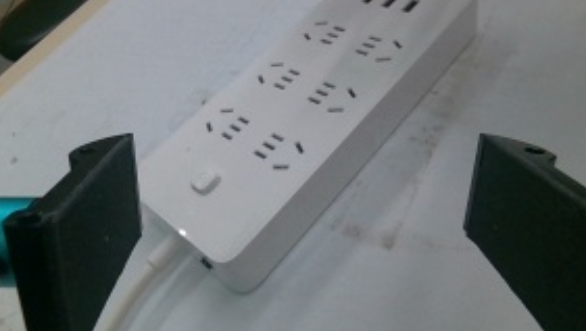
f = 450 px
<question>Is distance camera to the point at (124,5) smaller than 20 cm? Answer yes or no.</question>
<answer>No</answer>
<question>How much distance separates the camera from the point at (165,175)?</question>
<answer>The point at (165,175) sits about 22.7 cm away.</answer>
<question>The point at (228,177) — depth?</question>
<answer>Its depth is about 21.6 cm.</answer>
